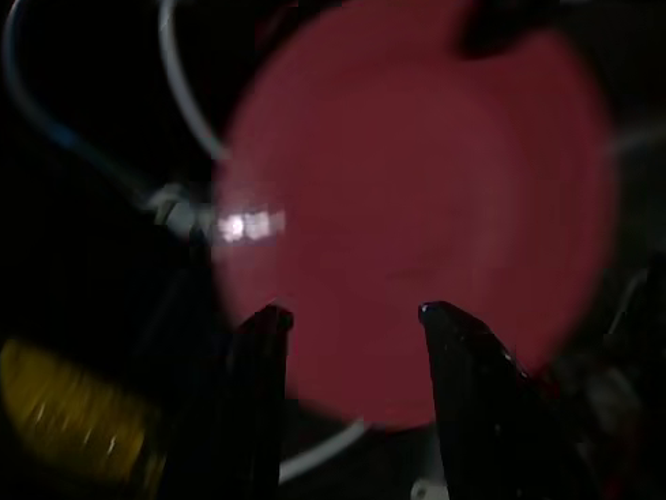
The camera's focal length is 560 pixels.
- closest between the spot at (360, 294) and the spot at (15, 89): The spot at (360, 294)
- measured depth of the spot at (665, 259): 50.0 cm
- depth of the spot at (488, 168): 26.6 cm
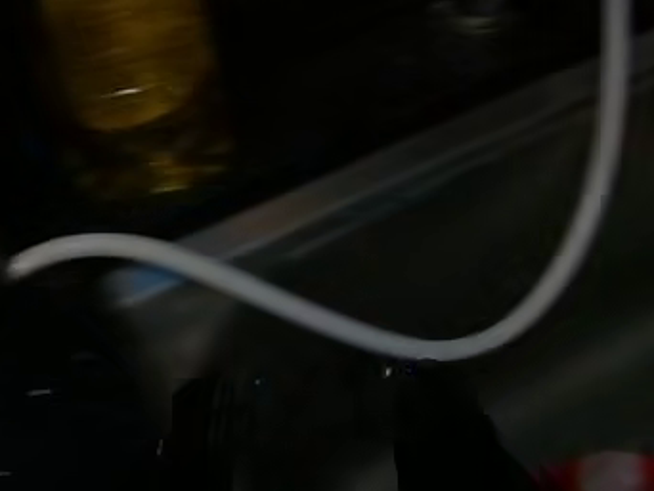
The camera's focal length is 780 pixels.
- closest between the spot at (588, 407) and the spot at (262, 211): The spot at (262, 211)
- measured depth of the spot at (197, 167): 38.2 cm
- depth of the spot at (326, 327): 37.4 cm
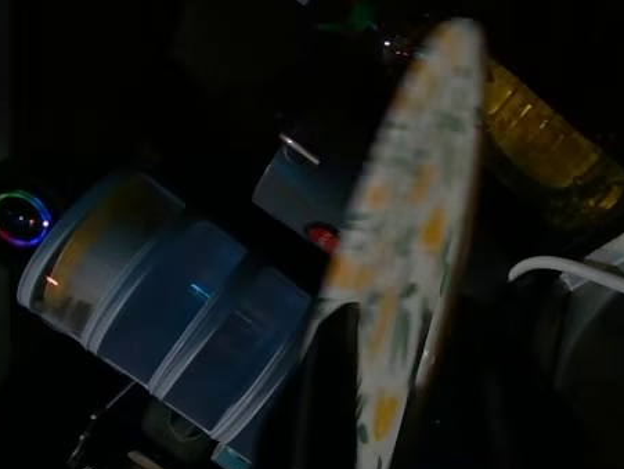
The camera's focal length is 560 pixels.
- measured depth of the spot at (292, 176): 49.7 cm
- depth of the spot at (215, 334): 66.9 cm
